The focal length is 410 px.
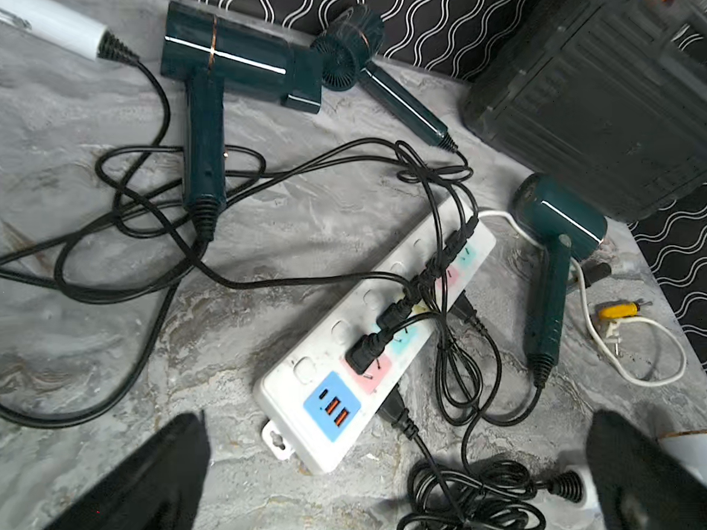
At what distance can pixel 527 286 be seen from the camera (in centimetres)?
50.1

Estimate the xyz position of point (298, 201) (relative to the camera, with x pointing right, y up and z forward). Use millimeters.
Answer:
(-52, 61, 410)

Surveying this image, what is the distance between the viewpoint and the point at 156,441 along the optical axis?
0.093m

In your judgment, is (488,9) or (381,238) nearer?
(381,238)

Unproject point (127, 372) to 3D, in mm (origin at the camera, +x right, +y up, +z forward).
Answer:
(-148, -64, 303)

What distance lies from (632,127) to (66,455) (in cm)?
65.7

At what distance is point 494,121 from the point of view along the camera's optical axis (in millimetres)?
545

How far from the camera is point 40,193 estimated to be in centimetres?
32.2

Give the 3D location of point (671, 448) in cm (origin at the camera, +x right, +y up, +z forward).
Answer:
(37.0, -19.7, 45.8)

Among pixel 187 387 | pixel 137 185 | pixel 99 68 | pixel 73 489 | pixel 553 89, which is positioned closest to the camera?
pixel 73 489

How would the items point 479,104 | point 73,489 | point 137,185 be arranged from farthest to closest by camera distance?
1. point 479,104
2. point 137,185
3. point 73,489

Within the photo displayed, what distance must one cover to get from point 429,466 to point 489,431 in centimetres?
8.7

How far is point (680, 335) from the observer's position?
602mm

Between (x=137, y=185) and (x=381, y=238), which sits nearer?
(x=137, y=185)

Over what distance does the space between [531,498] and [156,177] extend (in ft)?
1.354

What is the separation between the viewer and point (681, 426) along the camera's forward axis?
0.517 metres

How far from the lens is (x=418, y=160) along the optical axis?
49.8 centimetres

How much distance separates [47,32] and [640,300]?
0.784 metres

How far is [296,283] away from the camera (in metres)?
0.368

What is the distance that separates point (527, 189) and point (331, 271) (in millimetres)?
301

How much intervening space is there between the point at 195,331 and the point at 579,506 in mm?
387

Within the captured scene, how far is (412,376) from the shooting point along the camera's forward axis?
15.38 inches

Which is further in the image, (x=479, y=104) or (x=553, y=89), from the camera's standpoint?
(x=479, y=104)
